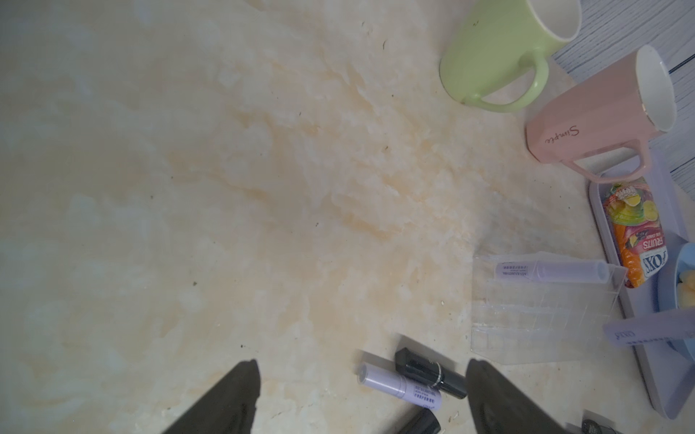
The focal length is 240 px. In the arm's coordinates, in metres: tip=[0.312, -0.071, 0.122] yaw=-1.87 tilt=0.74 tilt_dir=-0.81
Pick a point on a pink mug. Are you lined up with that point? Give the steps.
Pink mug: at (616, 110)
Where the gripper would land, going straight down: (300, 319)
Gap right in the image ≈ 0.270 m
Gap up in the image ≈ 0.175 m
Image right, in the arm's axes = (cos(yaw), sin(yaw)) = (cos(-1.87), sin(-1.87)) = (-0.295, -0.956)
Image up, in the arm's axes = (-sin(yaw), cos(yaw)) = (0.956, -0.295)
Move = gap right × image right + gap up × image up = 0.270 × (-0.295, -0.956) + 0.175 × (0.956, -0.295) = (0.088, -0.310) m
New position = tip + move = (0.312, -0.071) + (0.088, -0.310) = (0.400, -0.381) m
Length of the move = √(0.088² + (-0.310)²) = 0.322 m
Lined up (within 0.02 m)? 0.322 ≥ 0.02, so no
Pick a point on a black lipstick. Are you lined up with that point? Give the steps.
Black lipstick: at (416, 366)
Where the gripper would land, going straight down: (300, 319)
Gap right in the image ≈ 0.097 m
Gap up in the image ≈ -0.041 m
Image right, in the arm's axes = (cos(yaw), sin(yaw)) = (cos(-1.87), sin(-1.87)) = (-0.295, -0.956)
Image up, in the arm's axes = (-sin(yaw), cos(yaw)) = (0.956, -0.295)
Move = gap right × image right + gap up × image up = 0.097 × (-0.295, -0.956) + (-0.041) × (0.956, -0.295) = (-0.068, -0.081) m
New position = tip + move = (0.312, -0.071) + (-0.068, -0.081) = (0.244, -0.152) m
Length of the move = √((-0.068)² + (-0.081)²) = 0.106 m
Lined up (within 0.02 m)? 0.106 ≥ 0.02, so no
